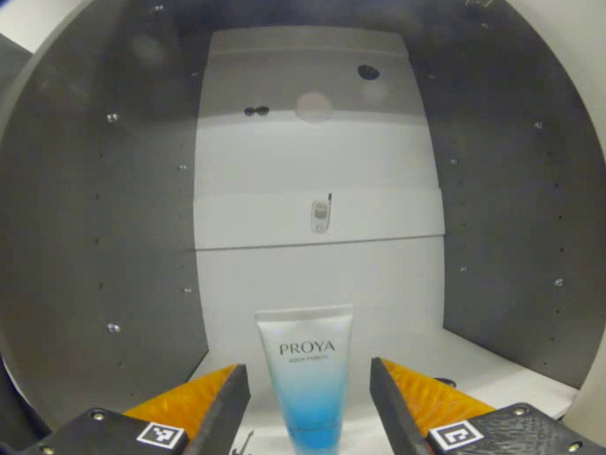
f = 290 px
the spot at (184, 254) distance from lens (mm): 341
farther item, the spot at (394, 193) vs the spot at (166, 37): spot at (394, 193)
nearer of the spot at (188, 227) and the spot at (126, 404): spot at (126, 404)
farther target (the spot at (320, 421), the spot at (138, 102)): spot at (138, 102)
